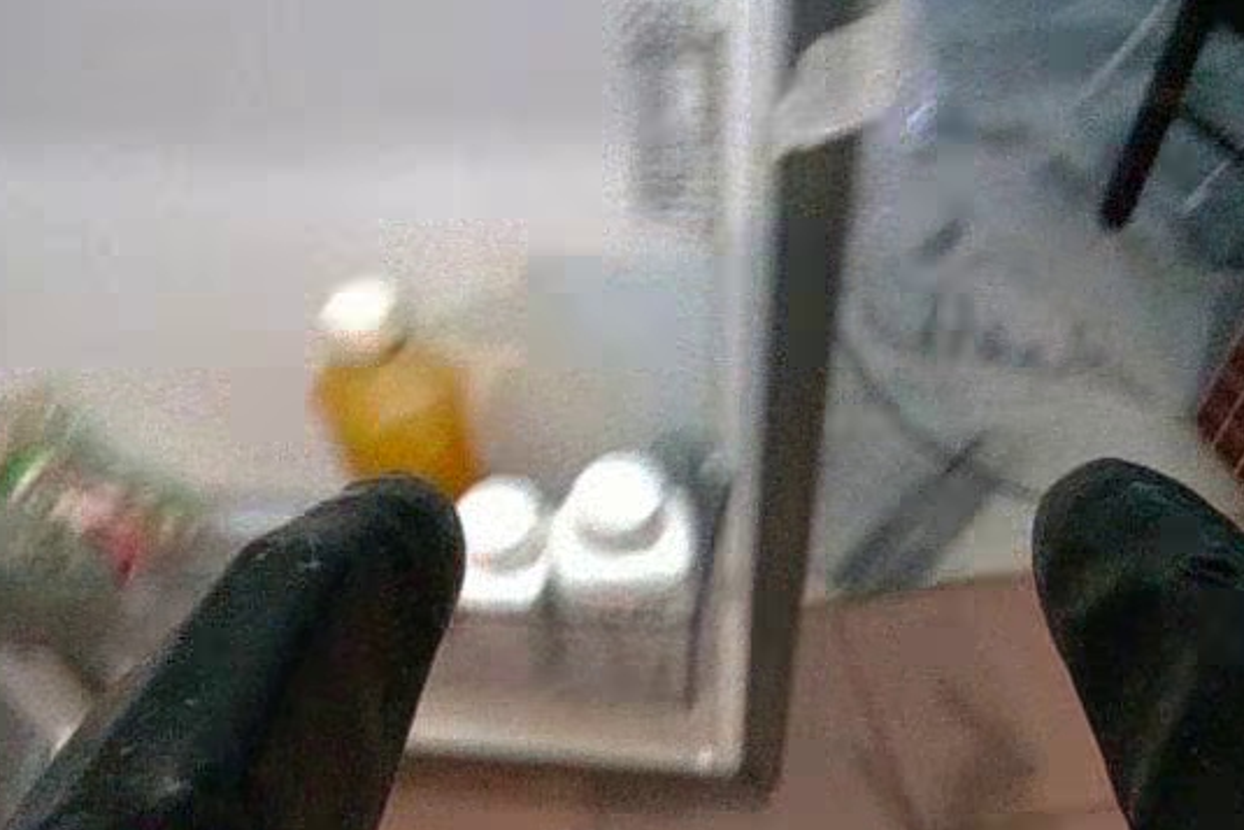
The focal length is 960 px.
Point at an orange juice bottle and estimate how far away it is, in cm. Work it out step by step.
Location: (389, 398)
Edge pixels: (316, 403), (458, 379)
Size in pixels = sqrt((458 - 316)**2 + (403 - 379)**2) = 144 px
Actual size ~ 6.1 cm
Distance from the camera = focal length * actual size / size in pixels = 960 * 6.1 / 144 = 40.7 cm
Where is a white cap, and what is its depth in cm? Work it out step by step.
Location: (363, 322)
Edge pixels: (326, 337), (403, 304)
Size in pixels = sqrt((403 - 326)**2 + (337 - 304)**2) = 84 px
Actual size ~ 3.4 cm
Distance from the camera = focal length * actual size / size in pixels = 960 * 3.4 / 84 = 38.9 cm
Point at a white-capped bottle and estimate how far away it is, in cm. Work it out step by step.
Location: (622, 542)
Edge pixels: (552, 575), (694, 575)
Size in pixels = 694 - 552 = 142 px
Actual size ~ 6.4 cm
Distance from the camera = focal length * actual size / size in pixels = 960 * 6.4 / 142 = 43.3 cm
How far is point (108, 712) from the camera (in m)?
0.062
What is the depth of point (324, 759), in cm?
7.0
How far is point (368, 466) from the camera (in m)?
0.423
